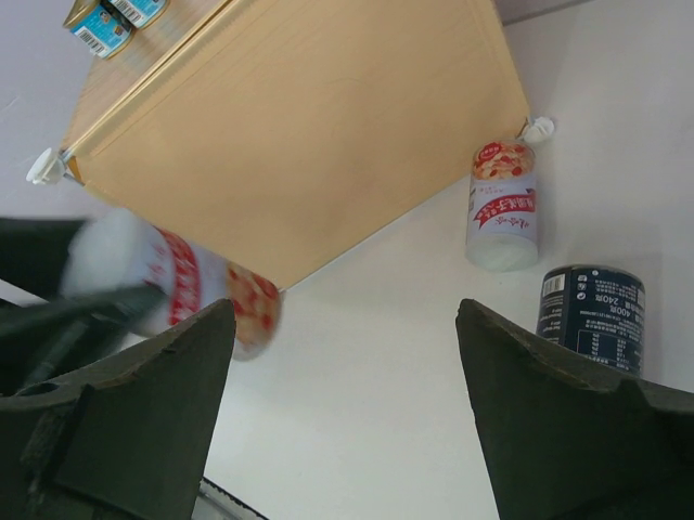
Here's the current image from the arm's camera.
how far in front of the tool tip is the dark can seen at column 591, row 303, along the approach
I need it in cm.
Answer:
8.3 cm
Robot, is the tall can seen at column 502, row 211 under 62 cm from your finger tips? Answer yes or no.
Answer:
Yes
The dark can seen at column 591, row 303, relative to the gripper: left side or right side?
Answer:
Right
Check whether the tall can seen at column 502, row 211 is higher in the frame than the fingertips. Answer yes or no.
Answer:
Yes
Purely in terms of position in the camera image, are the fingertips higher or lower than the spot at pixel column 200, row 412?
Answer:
Higher
